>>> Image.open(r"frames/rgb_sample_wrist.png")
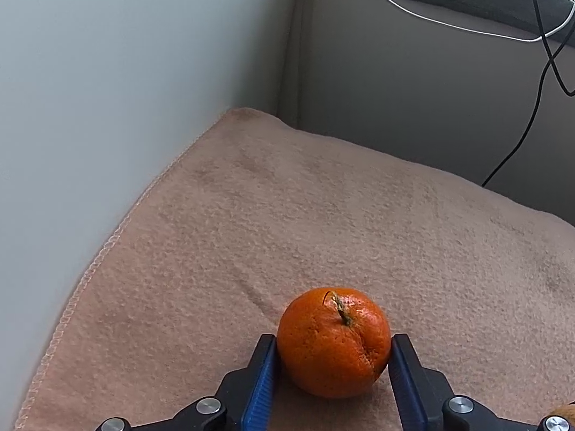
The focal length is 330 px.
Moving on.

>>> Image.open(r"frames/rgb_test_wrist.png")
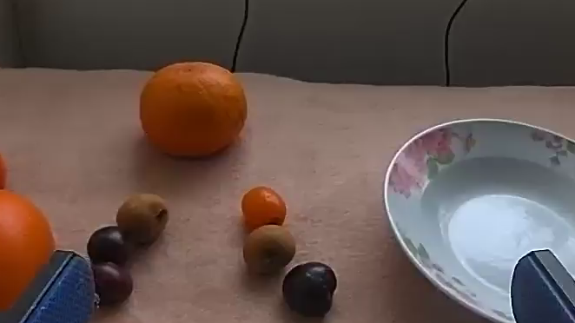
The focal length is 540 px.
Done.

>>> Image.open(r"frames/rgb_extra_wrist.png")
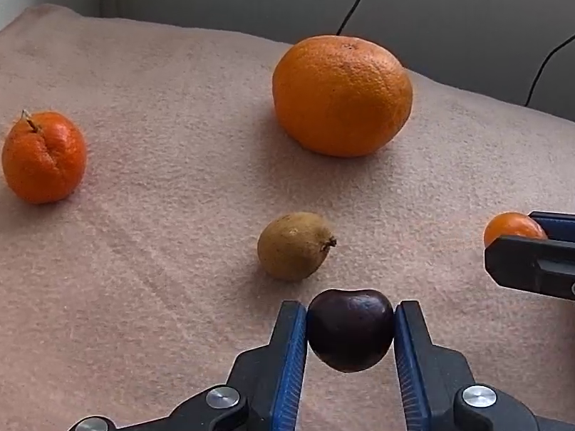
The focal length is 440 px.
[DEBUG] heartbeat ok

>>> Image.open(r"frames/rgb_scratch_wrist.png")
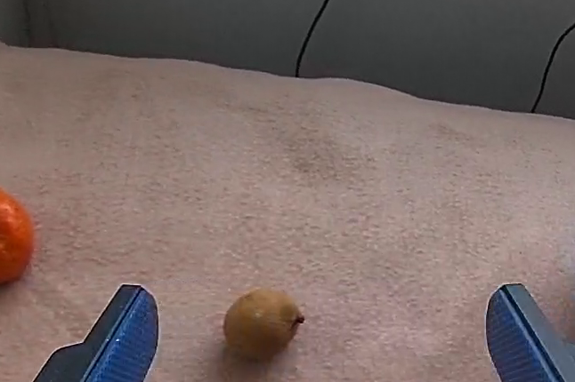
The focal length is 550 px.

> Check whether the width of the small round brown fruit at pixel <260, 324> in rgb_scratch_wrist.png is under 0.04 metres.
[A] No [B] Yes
B
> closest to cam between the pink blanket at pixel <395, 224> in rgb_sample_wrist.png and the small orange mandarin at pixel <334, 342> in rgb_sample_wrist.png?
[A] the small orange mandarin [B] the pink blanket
A
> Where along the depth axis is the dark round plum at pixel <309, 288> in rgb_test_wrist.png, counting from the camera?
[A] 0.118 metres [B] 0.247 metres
B
